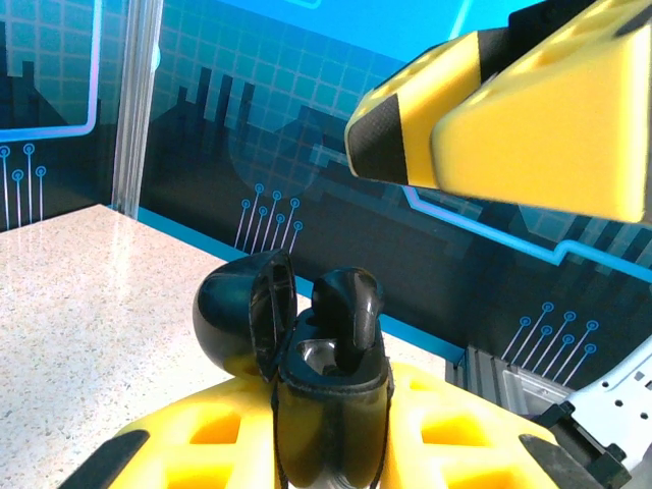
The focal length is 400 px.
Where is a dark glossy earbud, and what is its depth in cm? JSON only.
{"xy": [347, 294], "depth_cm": 8.4}
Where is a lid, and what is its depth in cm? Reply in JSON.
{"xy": [246, 303], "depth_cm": 7.7}
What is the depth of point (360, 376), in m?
0.072
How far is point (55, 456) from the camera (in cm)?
34.5
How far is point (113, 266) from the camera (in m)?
0.609
